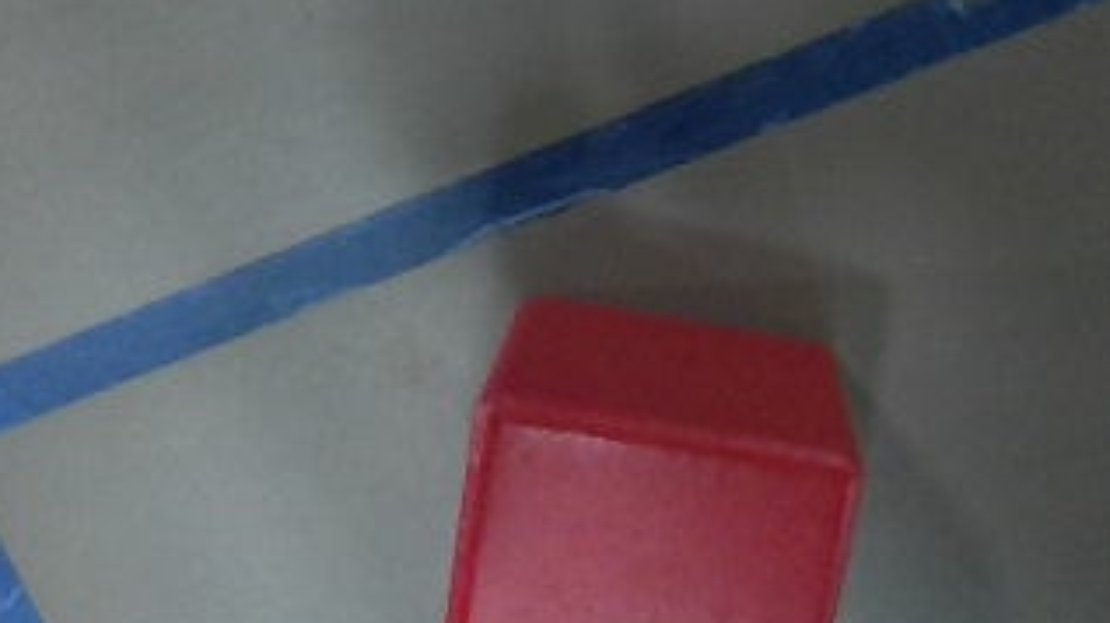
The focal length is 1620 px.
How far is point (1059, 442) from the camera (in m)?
0.247
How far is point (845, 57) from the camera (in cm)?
23.3
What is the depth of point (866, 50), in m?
0.233
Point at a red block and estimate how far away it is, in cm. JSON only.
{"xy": [663, 477], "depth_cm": 20.5}
